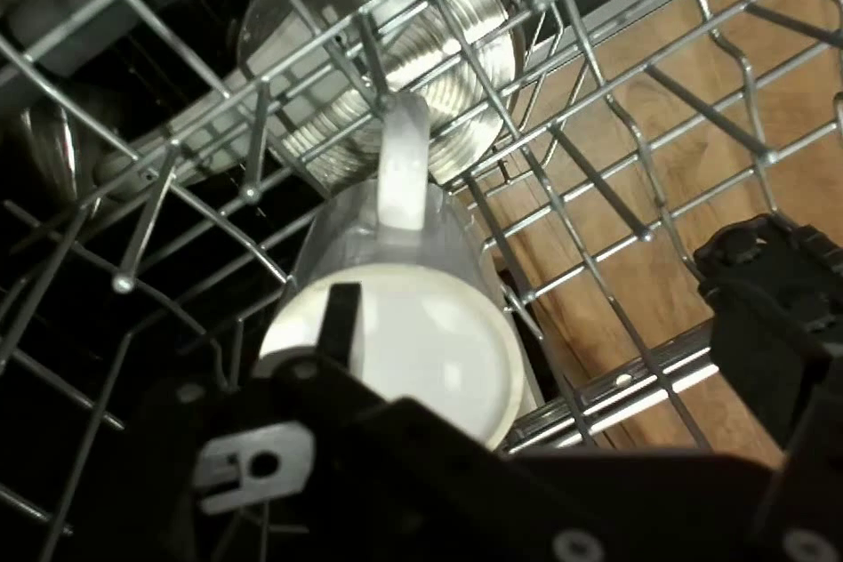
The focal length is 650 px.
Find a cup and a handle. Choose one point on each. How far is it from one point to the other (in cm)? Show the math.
Cup: pixel (394, 240), depth ≈ 19.3 cm
Handle: pixel (402, 172), depth ≈ 19.1 cm
Difference across the image ≈ 2.0 cm
Depth difference = 19.3 − 19.1 = 0.2 cm
Total distance = √(difference across the image² + depth difference²) = √(2.0² + 0.2²) = 2.0 cm
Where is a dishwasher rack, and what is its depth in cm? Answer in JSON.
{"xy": [675, 365], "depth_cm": 30.4}
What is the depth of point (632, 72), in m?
0.266
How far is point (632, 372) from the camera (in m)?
0.317
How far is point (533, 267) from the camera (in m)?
1.095
